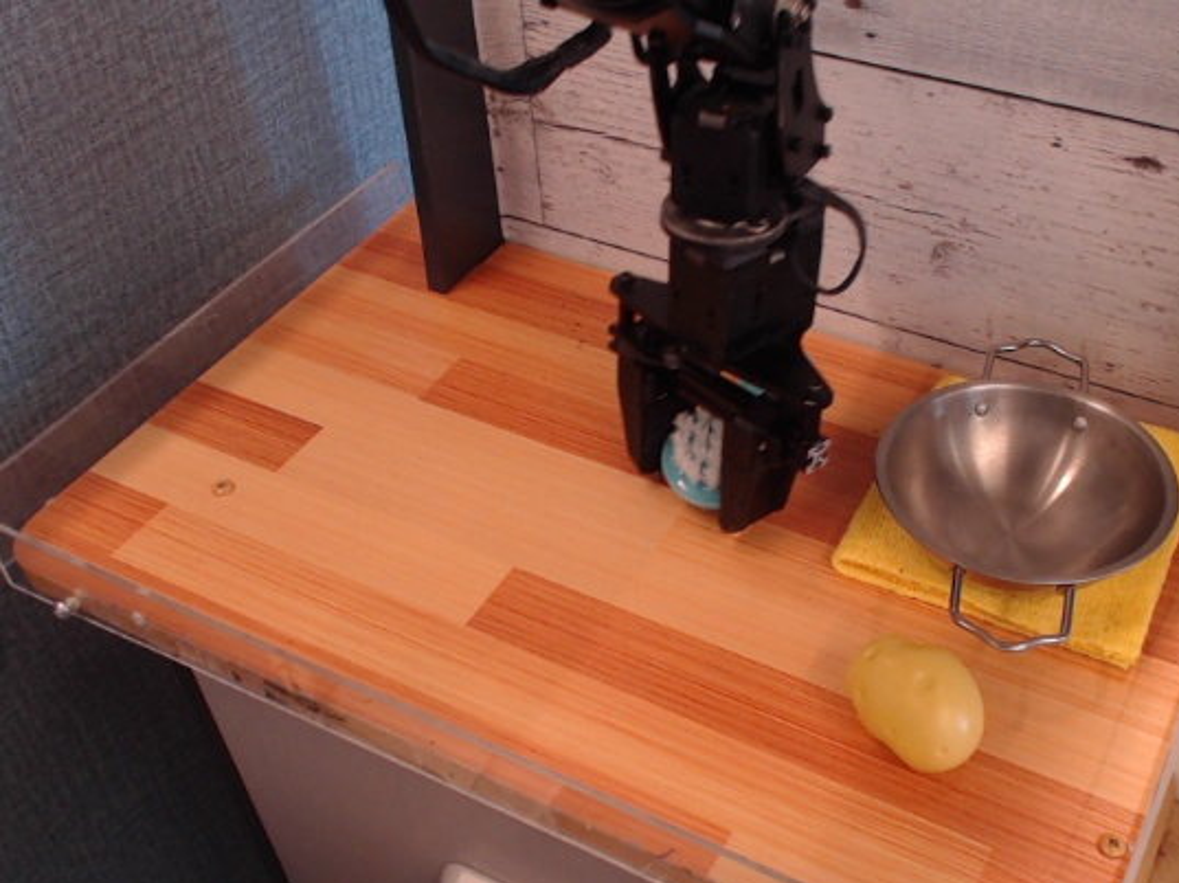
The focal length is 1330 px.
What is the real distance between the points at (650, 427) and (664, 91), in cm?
12.9
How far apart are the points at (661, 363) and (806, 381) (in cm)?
6.8
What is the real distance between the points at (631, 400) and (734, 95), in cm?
12.1
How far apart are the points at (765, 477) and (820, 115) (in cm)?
11.7
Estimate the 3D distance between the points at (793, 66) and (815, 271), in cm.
8.3
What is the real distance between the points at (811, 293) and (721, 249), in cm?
5.4
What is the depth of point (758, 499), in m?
0.457
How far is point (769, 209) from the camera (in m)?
0.421
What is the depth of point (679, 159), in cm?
40.6
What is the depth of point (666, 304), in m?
0.462
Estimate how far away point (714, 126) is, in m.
0.394
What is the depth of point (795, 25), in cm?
37.2
